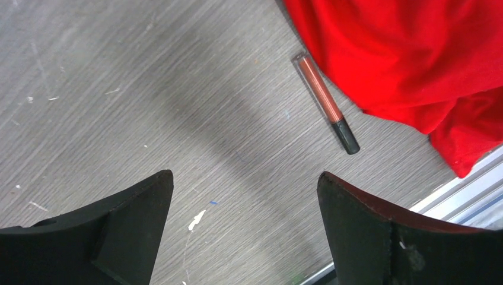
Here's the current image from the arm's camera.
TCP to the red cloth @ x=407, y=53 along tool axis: 8.1 centimeters
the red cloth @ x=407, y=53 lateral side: right
